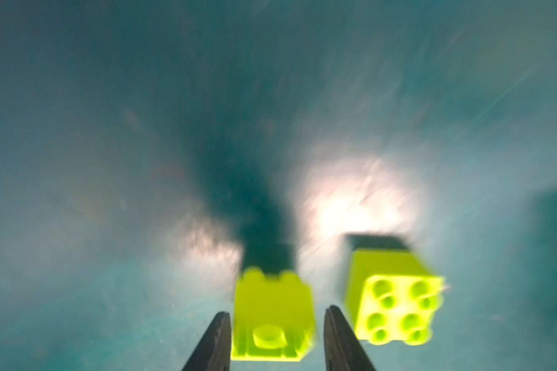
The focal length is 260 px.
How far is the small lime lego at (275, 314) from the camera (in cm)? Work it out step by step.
Actual span ~ 3.4 cm
Endpoints: (233, 312), (315, 317)
Span in pixels = sqrt((315 - 233)**2 + (317 - 312)**2) = 82 px
Distance = focal length * actual span / span in pixels = 260 * 3.4 / 82 = 10.8 cm
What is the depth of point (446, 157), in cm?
11.9
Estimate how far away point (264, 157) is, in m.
0.114
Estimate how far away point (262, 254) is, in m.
0.128
